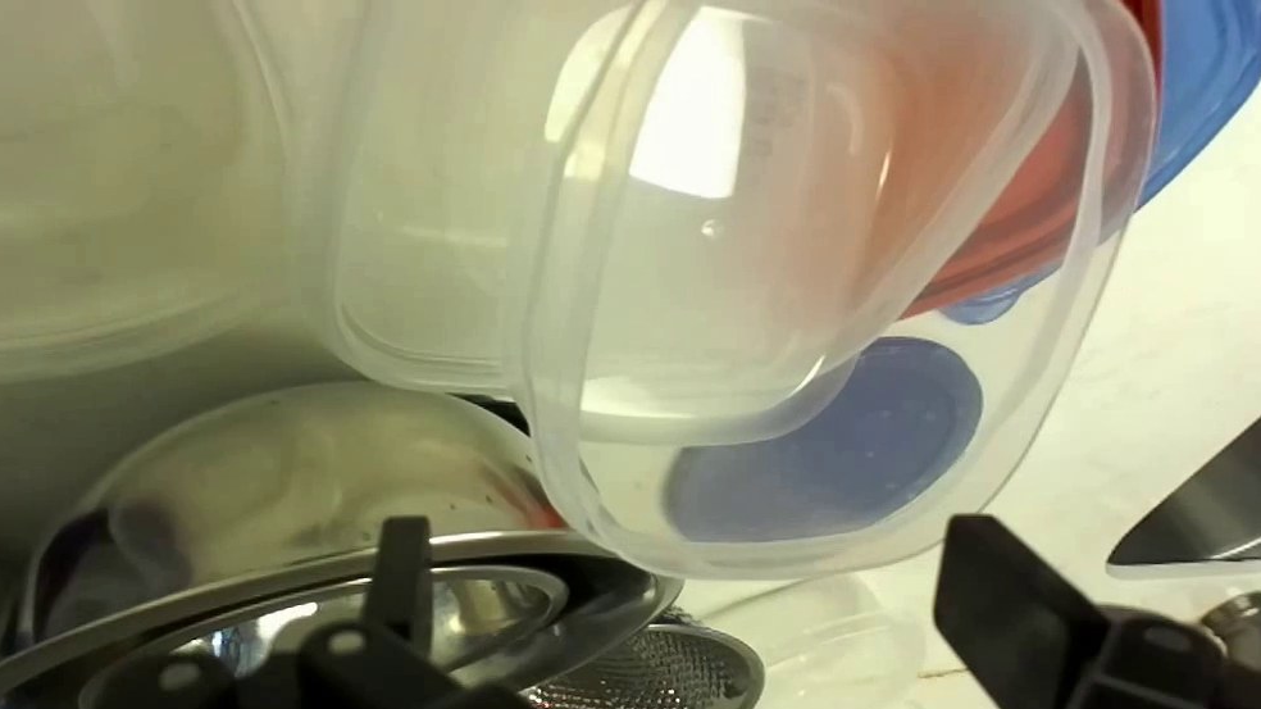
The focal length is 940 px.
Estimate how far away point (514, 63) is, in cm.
32.5
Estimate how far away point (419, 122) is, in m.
0.334
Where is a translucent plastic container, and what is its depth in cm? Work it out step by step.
Pixel: (686, 175)
Opposite edges: (315, 220), (978, 220)
Size in pixels = 978 − 315 = 663 px
True size ≈ 22.9 cm
Distance = focal length × true size / size in pixels = 940 × 22.9 / 663 = 32.5 cm
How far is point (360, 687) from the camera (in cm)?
10.7
